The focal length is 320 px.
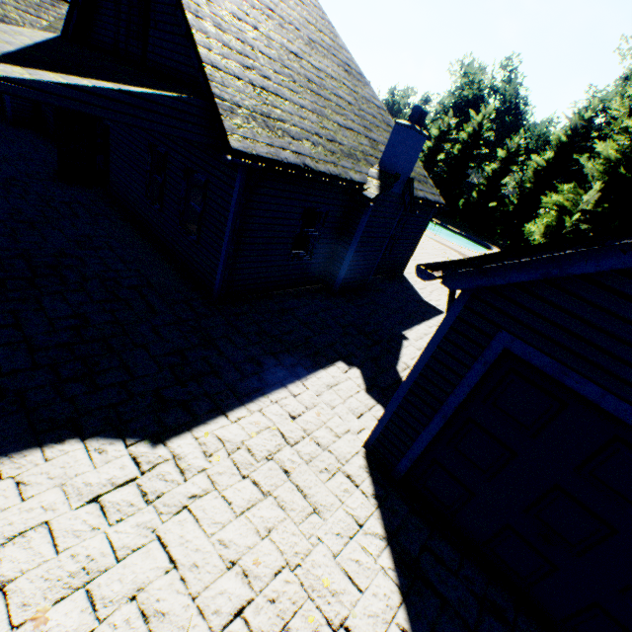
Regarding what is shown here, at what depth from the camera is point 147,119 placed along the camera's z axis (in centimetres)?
529

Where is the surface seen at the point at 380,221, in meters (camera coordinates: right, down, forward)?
(2.05, -2.99, 10.02)

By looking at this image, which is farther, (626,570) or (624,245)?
(626,570)

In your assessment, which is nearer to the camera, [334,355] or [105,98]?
[105,98]

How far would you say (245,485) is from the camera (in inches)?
168

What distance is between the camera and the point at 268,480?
175 inches

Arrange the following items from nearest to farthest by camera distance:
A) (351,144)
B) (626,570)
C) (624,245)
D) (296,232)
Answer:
(624,245)
(626,570)
(296,232)
(351,144)

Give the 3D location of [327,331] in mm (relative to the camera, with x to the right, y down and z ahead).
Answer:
(300, 405, 8352)

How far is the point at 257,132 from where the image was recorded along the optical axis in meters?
6.26

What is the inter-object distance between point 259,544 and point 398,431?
249 cm

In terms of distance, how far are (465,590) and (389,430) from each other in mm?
2119

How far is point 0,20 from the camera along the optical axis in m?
12.7

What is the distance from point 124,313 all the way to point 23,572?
431cm

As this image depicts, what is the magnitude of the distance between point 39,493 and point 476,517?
5441 millimetres

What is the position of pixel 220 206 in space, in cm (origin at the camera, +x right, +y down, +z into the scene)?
(-211, -241, 698)

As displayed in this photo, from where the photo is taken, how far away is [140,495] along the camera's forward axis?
3.76 m

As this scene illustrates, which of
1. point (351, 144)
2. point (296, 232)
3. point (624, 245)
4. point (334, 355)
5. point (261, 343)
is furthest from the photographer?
point (351, 144)

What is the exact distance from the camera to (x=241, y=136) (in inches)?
233

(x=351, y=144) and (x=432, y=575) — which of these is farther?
(x=351, y=144)

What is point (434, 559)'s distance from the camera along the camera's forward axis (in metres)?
4.29

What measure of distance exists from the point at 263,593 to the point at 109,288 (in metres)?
6.29

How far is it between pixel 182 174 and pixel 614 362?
8748mm

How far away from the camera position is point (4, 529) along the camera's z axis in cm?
312
